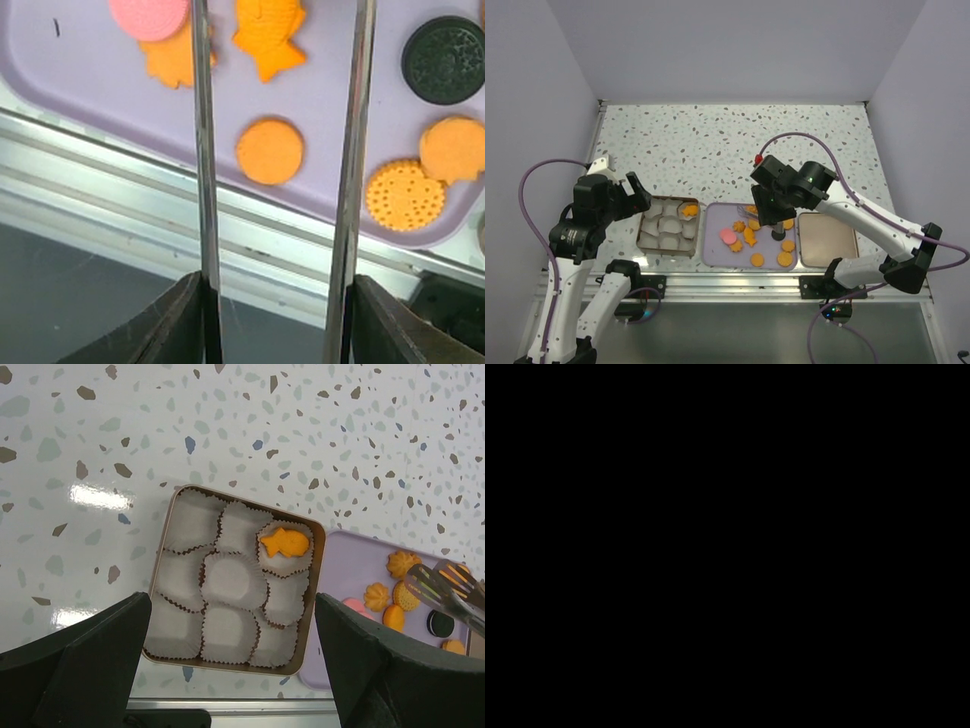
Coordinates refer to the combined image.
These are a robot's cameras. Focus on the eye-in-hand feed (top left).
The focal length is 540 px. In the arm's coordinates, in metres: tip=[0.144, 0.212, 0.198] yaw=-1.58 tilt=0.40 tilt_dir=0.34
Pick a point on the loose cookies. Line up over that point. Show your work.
Loose cookies: at (270, 18)
Where the gripper would land: (327, 100)
Error right in the picture ≈ -0.030 m
Error up in the picture ≈ 0.047 m
Picture right, in the arm's axes = (cos(yaw), sin(yaw)) = (cos(-1.58), sin(-1.58)) = (-0.009, -1.000)
Picture up, in the arm's axes = (-sin(yaw), cos(yaw)) = (1.000, -0.009)
Move = error right × picture right + error up × picture up = -0.030 × (-0.009, -1.000) + 0.047 × (1.000, -0.009) = (0.047, 0.030) m
Goal = tip + move = (0.144, 0.212) + (0.047, 0.030) = (0.191, 0.242) m
Length of the move = √(0.047² + 0.030²) = 0.056 m
Lined up before the move (within 0.02 m)? 0.056 ≥ 0.02, so no
